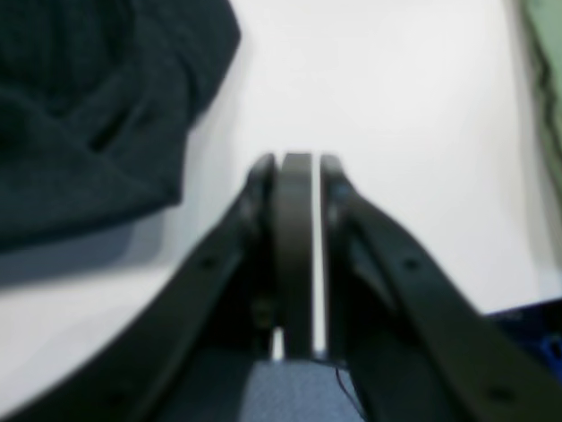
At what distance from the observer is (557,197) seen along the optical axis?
7.75 inches

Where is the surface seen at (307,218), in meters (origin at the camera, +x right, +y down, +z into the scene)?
(0.005, 0.001, 0.097)

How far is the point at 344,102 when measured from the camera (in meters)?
0.173

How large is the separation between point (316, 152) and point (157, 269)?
0.210 feet

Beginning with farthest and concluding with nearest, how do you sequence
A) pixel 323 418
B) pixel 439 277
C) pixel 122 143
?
pixel 323 418
pixel 122 143
pixel 439 277

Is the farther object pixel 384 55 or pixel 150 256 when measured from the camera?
pixel 384 55

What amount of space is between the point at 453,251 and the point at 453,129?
48mm

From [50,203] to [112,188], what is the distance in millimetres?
15

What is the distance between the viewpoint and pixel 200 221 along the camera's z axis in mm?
146

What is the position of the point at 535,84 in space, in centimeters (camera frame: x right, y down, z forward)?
(11.0, -5.4, 20.6)

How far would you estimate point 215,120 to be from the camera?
0.510 ft

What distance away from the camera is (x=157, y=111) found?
137 mm

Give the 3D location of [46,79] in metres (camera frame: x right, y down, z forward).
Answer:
(-0.063, -0.035, 0.137)

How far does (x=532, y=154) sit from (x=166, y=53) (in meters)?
0.150

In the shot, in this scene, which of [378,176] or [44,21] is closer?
[44,21]

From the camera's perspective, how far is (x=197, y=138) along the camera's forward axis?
0.152 metres

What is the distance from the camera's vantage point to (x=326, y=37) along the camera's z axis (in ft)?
0.582

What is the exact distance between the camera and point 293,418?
898 millimetres

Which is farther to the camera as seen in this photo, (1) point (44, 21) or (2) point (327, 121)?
(2) point (327, 121)

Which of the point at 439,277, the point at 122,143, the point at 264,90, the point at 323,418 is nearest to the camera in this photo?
the point at 439,277

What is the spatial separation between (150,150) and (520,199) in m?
0.143

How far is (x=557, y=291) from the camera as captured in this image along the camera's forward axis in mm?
186
